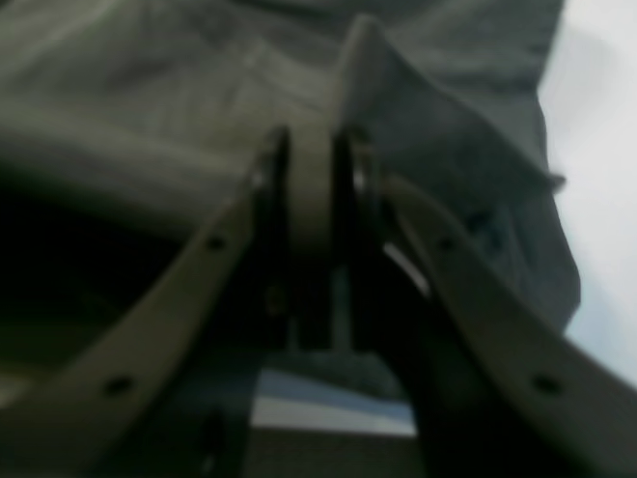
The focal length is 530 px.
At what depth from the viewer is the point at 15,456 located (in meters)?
0.049

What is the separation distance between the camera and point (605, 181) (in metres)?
0.237

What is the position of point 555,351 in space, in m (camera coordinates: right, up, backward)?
(0.028, -0.013, -0.062)

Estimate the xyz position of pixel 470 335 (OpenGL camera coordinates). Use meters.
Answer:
(0.018, -0.011, -0.064)

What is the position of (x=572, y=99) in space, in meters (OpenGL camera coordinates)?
(0.119, 0.065, -0.243)

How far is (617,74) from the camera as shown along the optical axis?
249mm

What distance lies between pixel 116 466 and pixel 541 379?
4.3 centimetres

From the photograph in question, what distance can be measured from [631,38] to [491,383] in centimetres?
26.5

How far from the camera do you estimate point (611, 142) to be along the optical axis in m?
0.241

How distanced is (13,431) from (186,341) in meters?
0.019

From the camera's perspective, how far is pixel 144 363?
0.200ft

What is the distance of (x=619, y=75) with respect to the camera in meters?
0.249

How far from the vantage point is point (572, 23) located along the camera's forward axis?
0.821 ft

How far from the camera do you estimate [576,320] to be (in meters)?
0.221

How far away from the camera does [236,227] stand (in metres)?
0.088
